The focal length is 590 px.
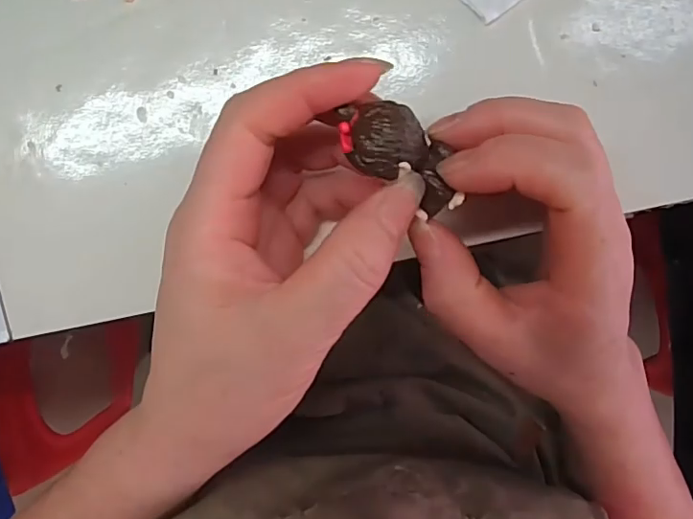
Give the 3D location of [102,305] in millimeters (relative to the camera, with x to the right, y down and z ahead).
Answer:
(-109, 20, 248)

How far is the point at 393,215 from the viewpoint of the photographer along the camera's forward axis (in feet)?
0.593

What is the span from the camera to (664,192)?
247mm

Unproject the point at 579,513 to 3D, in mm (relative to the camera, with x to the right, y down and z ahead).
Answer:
(115, 115, 245)

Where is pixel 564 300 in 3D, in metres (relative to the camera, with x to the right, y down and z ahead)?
(0.072, 0.012, 0.184)

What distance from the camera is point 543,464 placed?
387 mm

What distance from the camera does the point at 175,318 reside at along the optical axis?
0.586 feet

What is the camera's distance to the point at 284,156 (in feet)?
0.689

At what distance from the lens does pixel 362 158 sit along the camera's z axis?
176mm

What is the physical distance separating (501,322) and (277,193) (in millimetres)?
92

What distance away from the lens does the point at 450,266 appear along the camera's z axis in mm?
194

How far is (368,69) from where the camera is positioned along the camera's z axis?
172 millimetres

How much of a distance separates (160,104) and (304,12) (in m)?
0.073

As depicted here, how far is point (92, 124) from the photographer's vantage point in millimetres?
237

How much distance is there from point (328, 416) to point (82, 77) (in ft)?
0.742
